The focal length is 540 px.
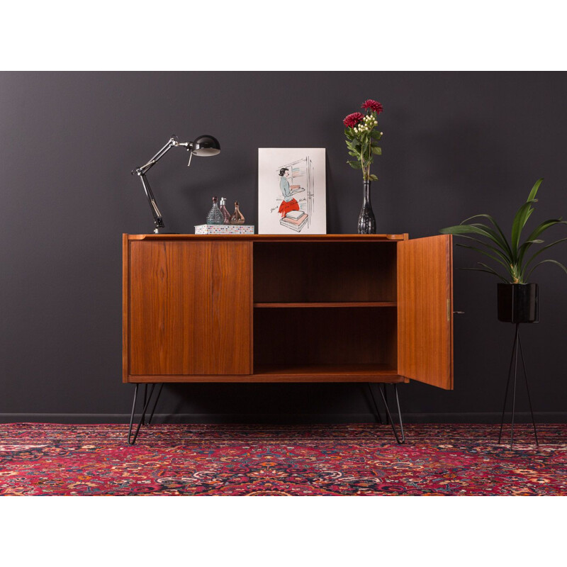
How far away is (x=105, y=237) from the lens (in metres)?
3.30

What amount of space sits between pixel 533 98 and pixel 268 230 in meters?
1.83

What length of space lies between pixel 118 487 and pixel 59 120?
2246 millimetres

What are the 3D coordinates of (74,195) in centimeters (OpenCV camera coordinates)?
(-128, -53, 331)

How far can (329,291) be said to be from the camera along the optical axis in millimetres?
3289

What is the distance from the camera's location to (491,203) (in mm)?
3324

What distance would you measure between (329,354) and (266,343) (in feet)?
1.27

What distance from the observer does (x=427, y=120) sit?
10.9 ft

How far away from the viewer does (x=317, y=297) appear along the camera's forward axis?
329 centimetres

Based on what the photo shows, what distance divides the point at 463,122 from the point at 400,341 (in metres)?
1.47

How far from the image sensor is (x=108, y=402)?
10.8 feet

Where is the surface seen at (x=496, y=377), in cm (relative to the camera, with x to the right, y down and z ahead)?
(130, 57, 331)

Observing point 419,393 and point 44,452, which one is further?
point 419,393

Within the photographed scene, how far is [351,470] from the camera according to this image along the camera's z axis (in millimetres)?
2445

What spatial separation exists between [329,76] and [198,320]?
5.58 ft

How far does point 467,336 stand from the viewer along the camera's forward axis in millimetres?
3311

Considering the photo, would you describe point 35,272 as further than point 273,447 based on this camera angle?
Yes

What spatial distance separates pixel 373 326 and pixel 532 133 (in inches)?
60.6

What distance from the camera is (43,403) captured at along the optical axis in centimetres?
329

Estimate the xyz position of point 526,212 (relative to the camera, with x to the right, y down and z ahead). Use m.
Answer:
(1.24, -0.36, 2.78)

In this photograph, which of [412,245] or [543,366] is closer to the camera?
[412,245]
